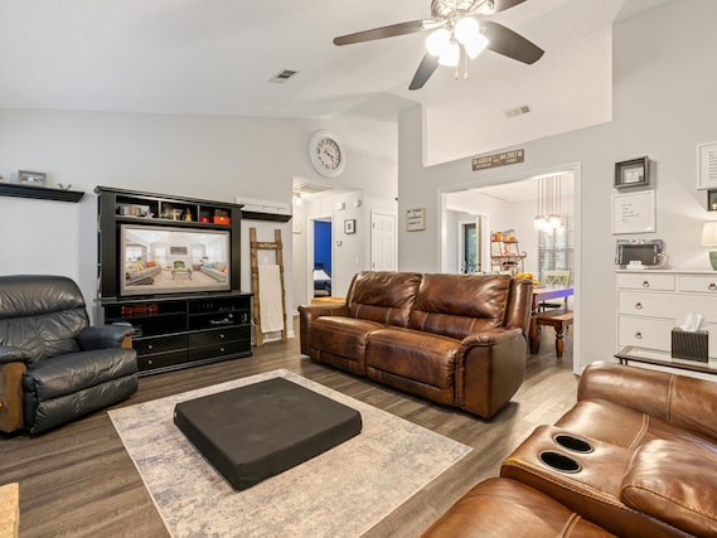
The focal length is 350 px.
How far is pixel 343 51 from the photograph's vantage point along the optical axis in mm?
3314

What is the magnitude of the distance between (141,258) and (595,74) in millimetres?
5525

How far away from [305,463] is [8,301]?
279 cm

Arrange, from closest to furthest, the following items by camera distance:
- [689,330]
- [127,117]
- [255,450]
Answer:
1. [255,450]
2. [689,330]
3. [127,117]

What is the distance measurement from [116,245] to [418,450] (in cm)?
351

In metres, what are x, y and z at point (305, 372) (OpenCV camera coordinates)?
(-0.55, 1.06, 3.58)

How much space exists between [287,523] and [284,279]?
13.0ft

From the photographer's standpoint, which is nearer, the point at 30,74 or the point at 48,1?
the point at 48,1

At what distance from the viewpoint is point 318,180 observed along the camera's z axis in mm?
5663

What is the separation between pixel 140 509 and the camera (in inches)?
62.2

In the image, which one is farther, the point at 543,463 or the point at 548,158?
the point at 548,158

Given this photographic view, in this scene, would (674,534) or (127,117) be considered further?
(127,117)

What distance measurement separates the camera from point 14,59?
2487mm

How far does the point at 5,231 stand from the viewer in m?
3.16

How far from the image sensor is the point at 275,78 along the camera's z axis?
12.1 feet

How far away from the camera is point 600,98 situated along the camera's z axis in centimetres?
459

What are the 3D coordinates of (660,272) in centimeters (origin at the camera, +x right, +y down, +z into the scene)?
(244, 3, 287)

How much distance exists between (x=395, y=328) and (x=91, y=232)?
331 cm

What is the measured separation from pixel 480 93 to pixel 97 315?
519 centimetres

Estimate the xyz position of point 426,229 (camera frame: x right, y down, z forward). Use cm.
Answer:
(97, -56, 501)

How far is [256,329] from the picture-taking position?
477 centimetres

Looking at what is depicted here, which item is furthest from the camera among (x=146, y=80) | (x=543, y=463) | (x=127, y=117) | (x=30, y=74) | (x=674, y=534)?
(x=127, y=117)

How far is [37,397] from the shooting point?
2.17 meters
